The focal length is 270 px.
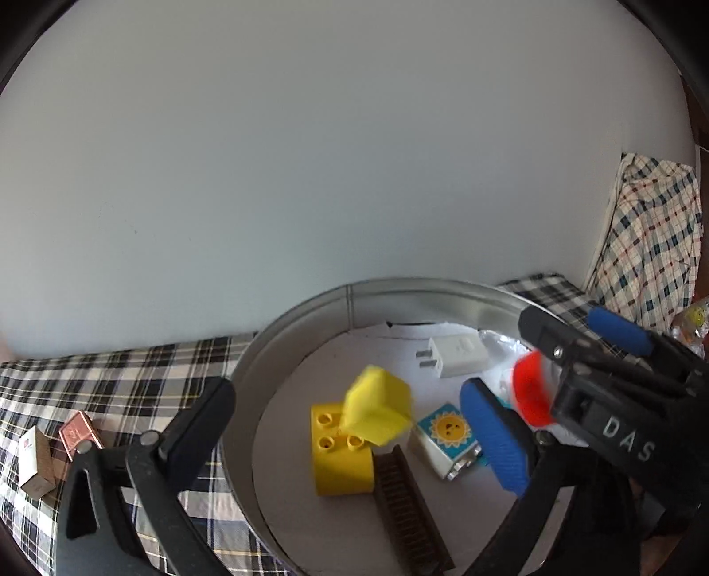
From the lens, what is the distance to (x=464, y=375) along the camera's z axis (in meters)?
0.219

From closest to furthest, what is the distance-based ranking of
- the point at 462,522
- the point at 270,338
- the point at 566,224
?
the point at 462,522 → the point at 270,338 → the point at 566,224

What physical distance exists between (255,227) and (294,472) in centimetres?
22.4

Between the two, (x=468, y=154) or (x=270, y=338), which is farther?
(x=468, y=154)

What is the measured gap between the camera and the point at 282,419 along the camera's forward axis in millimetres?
188

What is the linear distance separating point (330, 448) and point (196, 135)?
0.926 feet

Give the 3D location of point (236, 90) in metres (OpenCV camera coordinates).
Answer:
(-0.104, -0.201, 0.181)

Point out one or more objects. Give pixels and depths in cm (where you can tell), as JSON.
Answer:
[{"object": "checked cloth", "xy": [111, 381]}, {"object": "bigger yellow brick", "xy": [341, 461], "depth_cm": 12.5}, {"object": "small yellow block", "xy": [377, 410], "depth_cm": 11.8}, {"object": "white plug charger", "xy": [457, 355], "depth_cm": 21.6}, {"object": "small pink box", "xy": [80, 437]}, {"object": "big round metal tub", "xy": [399, 293], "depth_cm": 25.9}]

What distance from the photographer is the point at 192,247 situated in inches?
9.81

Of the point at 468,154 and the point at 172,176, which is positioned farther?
the point at 468,154

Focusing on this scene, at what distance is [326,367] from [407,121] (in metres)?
0.259

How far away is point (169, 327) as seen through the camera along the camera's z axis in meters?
0.280

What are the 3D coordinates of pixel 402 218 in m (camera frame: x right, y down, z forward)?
(0.063, -0.095, 0.288)

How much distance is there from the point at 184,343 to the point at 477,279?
40.1cm

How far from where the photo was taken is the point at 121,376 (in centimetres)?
22.5

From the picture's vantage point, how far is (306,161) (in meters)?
0.235

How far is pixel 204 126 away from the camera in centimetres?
19.3

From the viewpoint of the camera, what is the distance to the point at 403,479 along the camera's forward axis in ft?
0.438
